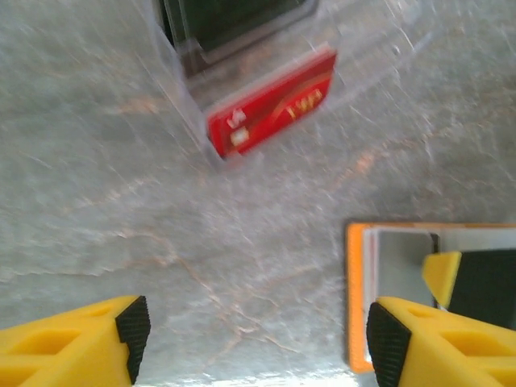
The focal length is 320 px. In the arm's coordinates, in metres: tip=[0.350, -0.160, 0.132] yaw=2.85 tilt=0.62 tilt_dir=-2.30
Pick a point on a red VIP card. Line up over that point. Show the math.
Red VIP card: at (244, 122)
Spot straight below the gripper: (208, 265)
Offset right in the picture ≈ 0.016 m
Offset up in the picture ≈ 0.084 m
Picture right, in the arm's axes = (cos(yaw), sin(yaw)) = (cos(2.85), sin(2.85)) = (-0.958, 0.287)
Picture up, in the arm's axes = (-sin(yaw), cos(yaw)) = (-0.287, -0.958)
Move = offset right · picture right + offset up · picture up = 0.016 · (-0.958, 0.287) + 0.084 · (-0.287, -0.958) = (-0.039, -0.076) m
Goal = tip + move = (0.350, -0.160) + (-0.039, -0.076) = (0.311, -0.236) m
Length of the move = √((-0.039)² + (-0.076)²) = 0.085 m
Lined up before the move (within 0.02 m)? 0.085 ≥ 0.02, so no
